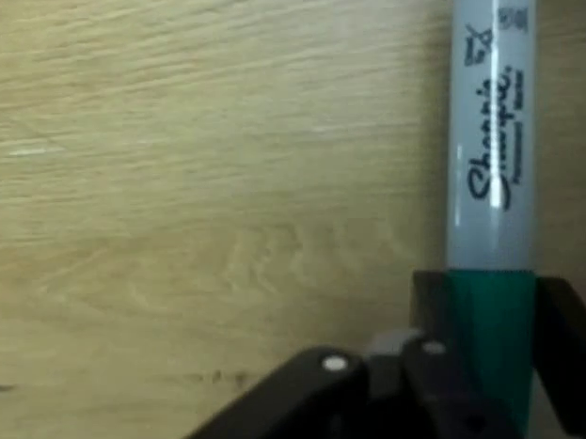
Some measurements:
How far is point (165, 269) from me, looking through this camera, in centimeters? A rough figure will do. 31 centimeters.
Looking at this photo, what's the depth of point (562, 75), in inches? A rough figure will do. 10 inches.
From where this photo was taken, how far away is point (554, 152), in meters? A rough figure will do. 0.27 meters.
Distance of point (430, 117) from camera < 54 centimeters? Yes.
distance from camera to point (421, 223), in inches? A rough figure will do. 11 inches.
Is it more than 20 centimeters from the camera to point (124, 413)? Yes.
